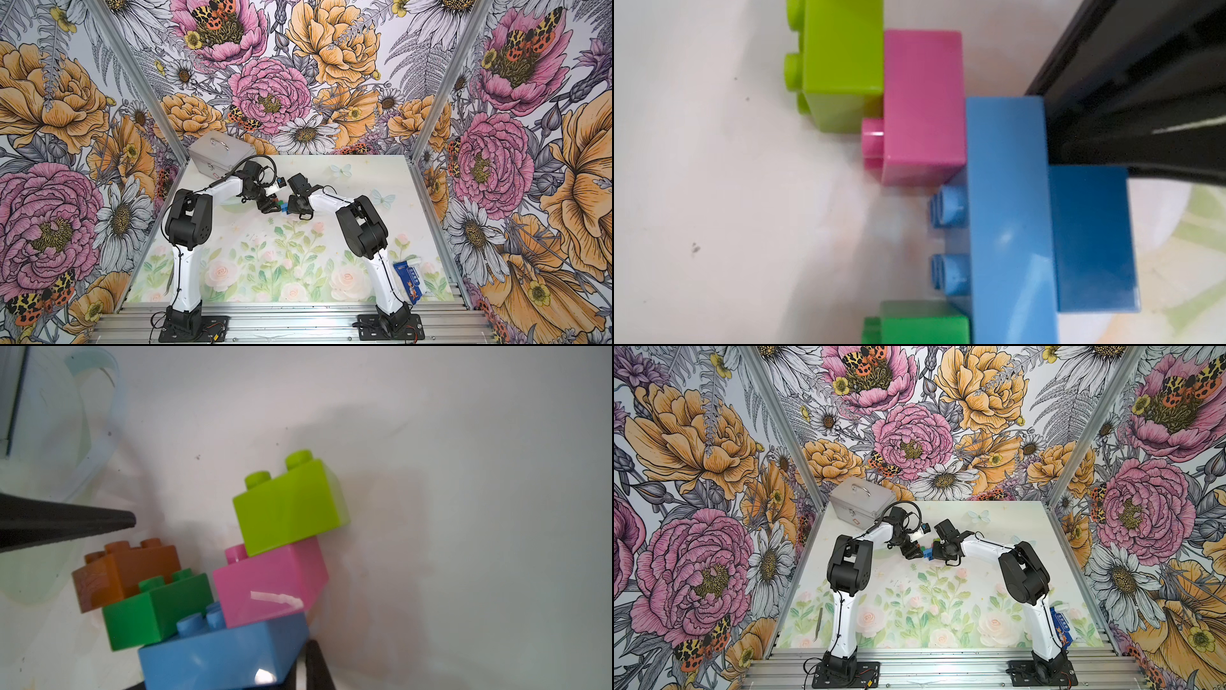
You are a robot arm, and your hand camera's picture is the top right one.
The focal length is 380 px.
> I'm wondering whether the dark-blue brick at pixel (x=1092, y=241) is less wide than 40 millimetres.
yes
